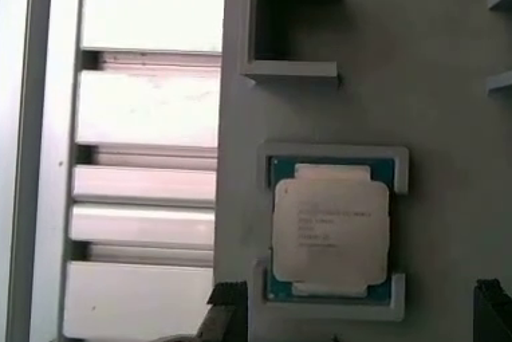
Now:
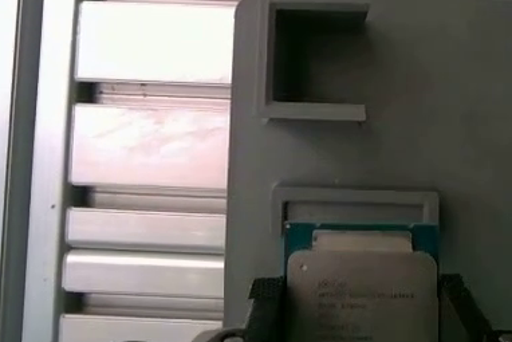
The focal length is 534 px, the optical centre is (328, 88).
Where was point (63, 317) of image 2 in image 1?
[70, 263]
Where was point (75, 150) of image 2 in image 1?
[81, 113]
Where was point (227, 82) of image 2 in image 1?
[218, 50]
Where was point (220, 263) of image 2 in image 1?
[211, 216]
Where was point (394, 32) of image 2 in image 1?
[370, 4]
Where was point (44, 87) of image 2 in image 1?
[53, 55]
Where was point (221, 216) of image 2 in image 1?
[212, 173]
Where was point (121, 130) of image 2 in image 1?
[122, 94]
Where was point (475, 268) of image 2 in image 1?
[444, 219]
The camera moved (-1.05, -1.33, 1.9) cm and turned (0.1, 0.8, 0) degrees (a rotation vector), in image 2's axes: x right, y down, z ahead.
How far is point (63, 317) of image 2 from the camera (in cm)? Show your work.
Match in image 1: (70, 263)
Lens distortion: small
With the camera's turn undone = (70, 263) rotated by (-0.1, -0.8, 0) degrees = (61, 265)
Shift in y = 265 - 317 = -52 px
Pixels from centre = 265 - 88 = 177 px
Depth = (focal length · move down - pixels from centre · move ahead) / shift = (534 · (-1.33) - 177 · 1.9) / (-52) = (-710.22 - 336.3) / (-52) = -1046.52 / (-52) = 20.1 cm
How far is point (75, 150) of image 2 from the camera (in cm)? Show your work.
Match in image 1: (81, 113)
Lens distortion: small
With the camera's turn undone = (81, 113) rotated by (-0.1, -0.8, 0) degrees = (72, 114)
Shift in y = 114 - 150 = -36 px
Pixels from centre = 114 - 88 = 26 px
Depth = (focal length · move down - pixels from centre · move ahead) / shift = (534 · (-1.33) - 26 · 1.9) / (-36) = (-710.22 - 49.4) / (-36) = -759.62 / (-36) = 21.1 cm
